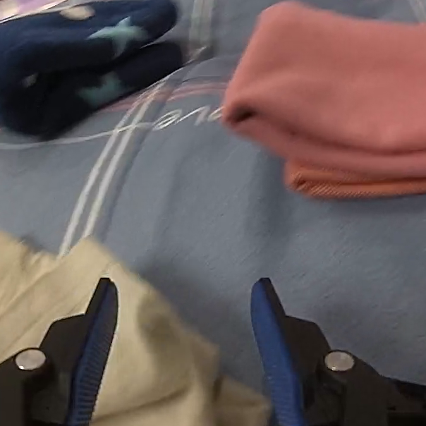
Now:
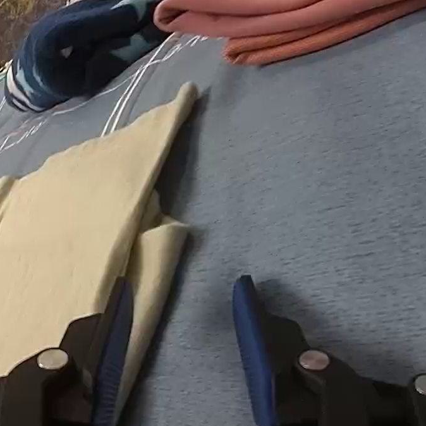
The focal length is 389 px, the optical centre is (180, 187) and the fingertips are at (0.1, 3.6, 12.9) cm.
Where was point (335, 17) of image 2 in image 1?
[414, 173]
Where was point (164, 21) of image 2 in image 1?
[230, 120]
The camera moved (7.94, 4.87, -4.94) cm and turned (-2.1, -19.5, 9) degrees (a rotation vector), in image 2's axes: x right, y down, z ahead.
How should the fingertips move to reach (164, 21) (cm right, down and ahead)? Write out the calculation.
Match in image 1: (230, 120)
Lens distortion: significant, but it mostly cancels in the depth
Corrected for the turn = (230, 120) rotated by (2.1, 19.5, -9) degrees = (363, 78)
Parallax in x = 363 - 164 = 199 px
Pixels from centre = 363 - 180 = 183 px
Depth = (focal length * move right - pixels from centre * move ahead) / parallax = (389 * 7.94 - 183 * (-4.94)) / 199 = (3088.66 - (-904.02)) / 199 = 3992.68 / 199 = 20.1 cm
Right of the camera ≈ -0.9 cm
Down from the camera ≈ -9.2 cm
Offset = (right, down, depth) - fingertips = (-0.9, -9.2, 20.1) - (0.1, 3.6, 12.9) = (-1.0, -12.8, 7.2) cm
Would closing now pinch that exact spot? no
